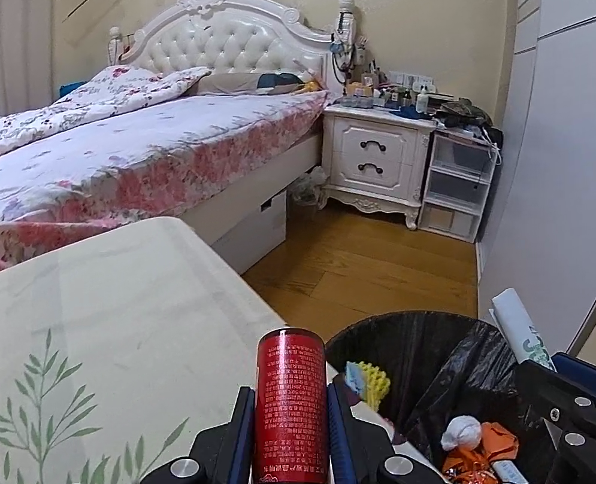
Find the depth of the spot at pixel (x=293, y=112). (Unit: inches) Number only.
57.9
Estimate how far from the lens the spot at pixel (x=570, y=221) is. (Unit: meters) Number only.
0.579
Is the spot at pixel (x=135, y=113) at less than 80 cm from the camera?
No
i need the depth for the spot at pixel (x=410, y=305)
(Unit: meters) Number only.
1.304
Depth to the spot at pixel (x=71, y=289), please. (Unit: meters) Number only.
0.287
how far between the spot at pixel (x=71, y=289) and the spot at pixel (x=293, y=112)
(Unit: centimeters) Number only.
133.0
